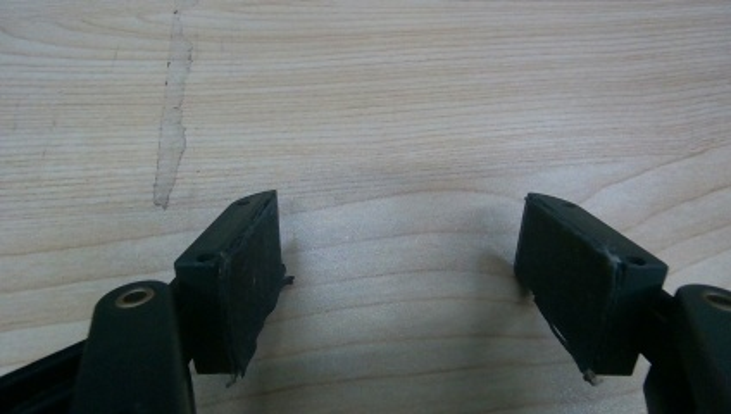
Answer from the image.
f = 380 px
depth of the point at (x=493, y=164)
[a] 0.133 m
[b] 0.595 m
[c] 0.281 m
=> [a]
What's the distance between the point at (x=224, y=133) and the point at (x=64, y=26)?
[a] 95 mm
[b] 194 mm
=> [a]
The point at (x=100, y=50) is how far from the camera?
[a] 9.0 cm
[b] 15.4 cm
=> [b]
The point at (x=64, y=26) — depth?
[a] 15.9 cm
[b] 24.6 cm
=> [a]
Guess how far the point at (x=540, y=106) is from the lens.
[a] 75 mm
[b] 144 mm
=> [b]
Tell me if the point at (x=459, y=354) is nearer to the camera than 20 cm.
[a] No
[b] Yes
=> [b]
